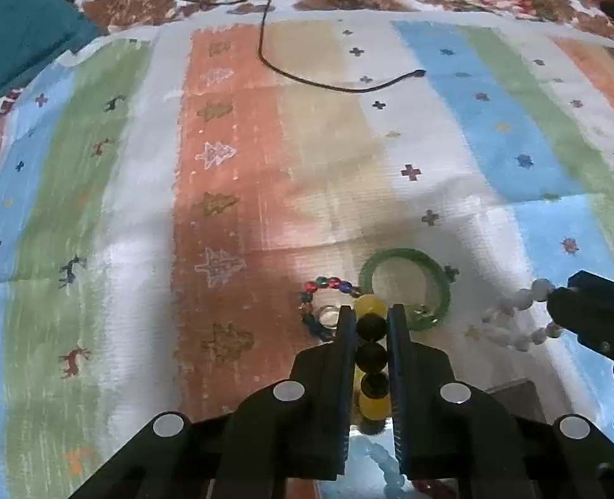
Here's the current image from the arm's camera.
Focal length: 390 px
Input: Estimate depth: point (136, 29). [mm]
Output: That's 526 mm.
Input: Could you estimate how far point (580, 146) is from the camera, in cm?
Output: Roughly 40.2 cm from the viewpoint.
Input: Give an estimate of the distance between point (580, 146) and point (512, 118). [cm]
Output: That's roughly 10.5 cm.
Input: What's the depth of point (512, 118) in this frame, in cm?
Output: Close to 42.2 cm.
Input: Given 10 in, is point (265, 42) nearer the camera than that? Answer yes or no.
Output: no
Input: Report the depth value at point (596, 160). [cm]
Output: It's roughly 38.9 cm from the lens.
